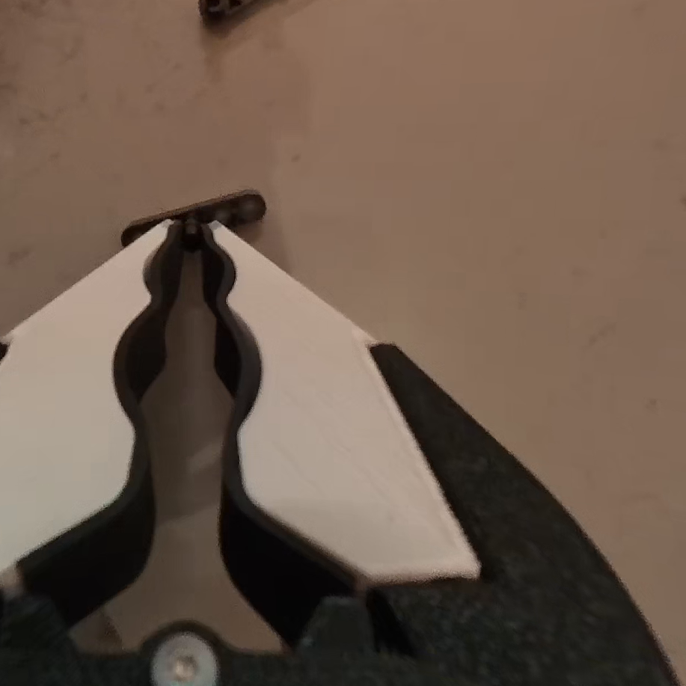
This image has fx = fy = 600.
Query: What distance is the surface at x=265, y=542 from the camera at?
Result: The depth is 73 millimetres.
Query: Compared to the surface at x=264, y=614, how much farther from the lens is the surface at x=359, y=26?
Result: Close to 63 millimetres.
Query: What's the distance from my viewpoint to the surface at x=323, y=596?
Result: 73 millimetres, roughly.
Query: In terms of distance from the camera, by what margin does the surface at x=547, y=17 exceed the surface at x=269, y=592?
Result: The surface at x=547, y=17 sits 77 millimetres further back.
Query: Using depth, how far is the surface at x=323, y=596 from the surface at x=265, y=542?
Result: 8 millimetres or so.
